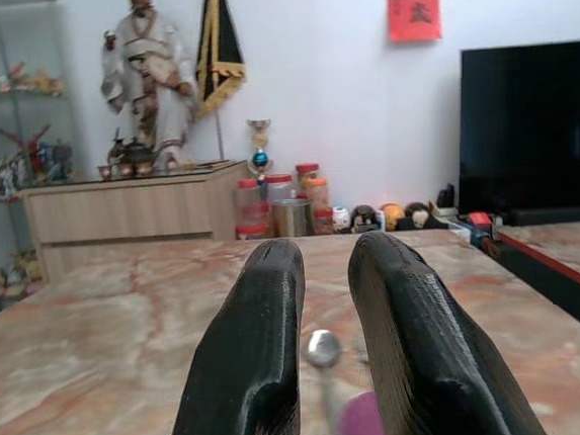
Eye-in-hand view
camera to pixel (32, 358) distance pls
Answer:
52.3 cm
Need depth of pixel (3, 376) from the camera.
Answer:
48.4 cm
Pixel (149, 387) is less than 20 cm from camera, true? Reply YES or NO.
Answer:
NO
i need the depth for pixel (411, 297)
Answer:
6.8 cm
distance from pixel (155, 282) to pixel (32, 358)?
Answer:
28.1 cm
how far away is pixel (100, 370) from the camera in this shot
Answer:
47.7 cm
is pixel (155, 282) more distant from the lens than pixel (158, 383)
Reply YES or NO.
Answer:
YES
